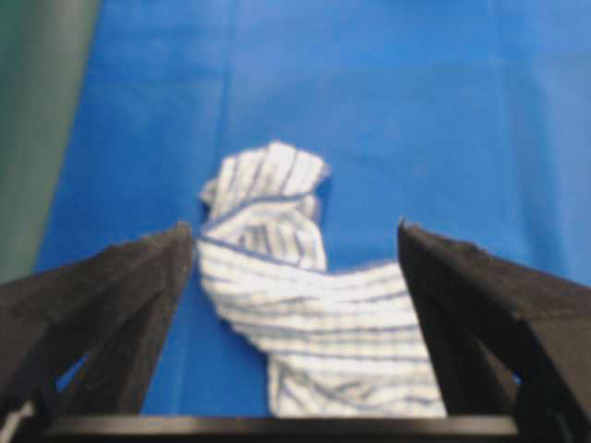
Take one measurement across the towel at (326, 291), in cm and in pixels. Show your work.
Physical size ~ 12.3 cm
Edges: (244, 336), (375, 265)
Apparent size = sqrt((375 - 244)**2 + (336 - 265)**2) = 149 px
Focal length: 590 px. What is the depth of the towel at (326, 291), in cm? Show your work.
Distance from the camera = focal length * physical size / apparent size = 590 * 12.3 / 149 = 48.7 cm
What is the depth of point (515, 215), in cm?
50.2
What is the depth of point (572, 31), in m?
0.58
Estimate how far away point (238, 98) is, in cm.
59.2
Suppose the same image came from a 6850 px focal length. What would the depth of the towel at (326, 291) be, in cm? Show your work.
Distance from the camera = focal length * physical size / apparent size = 6850 * 12.3 / 149 = 565.5 cm
